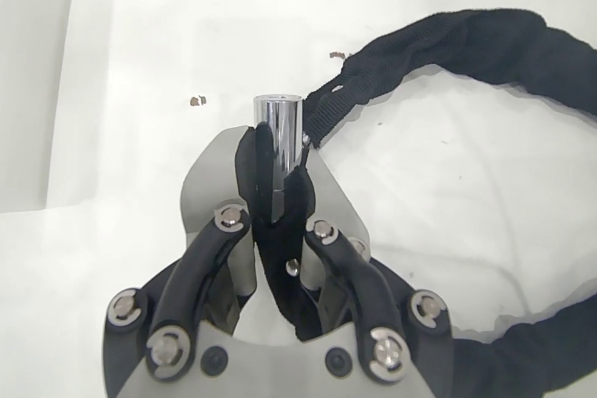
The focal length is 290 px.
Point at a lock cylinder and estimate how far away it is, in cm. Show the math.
Pixel: (278, 122)
Endpoints: (277, 94), (279, 188)
Size in pixels = sqrt((279 - 277)^2 + (188 - 94)^2) = 94 px
Real size ≈ 3.6 cm
Depth = focal length * real size / size in pixels = 290 * 3.6 / 94 = 11.1 cm
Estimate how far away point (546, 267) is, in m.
0.121
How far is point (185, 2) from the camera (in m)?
0.177
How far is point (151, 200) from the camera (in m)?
0.152
